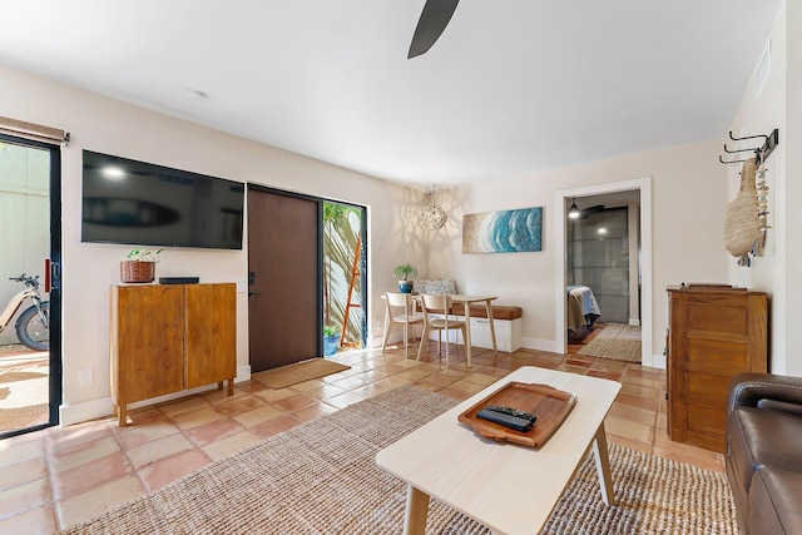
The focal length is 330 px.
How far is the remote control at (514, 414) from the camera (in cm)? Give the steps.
Edges: (488, 406), (537, 418)
Real size parallel to the image plane ≈ 18.6 cm
Size in pixels = √((537 - 488)² + (418 - 406)²) = 50 px
Distance from the camera = focal length · real size / size in pixels = 330 · 18.6 / 50 = 122.8 cm
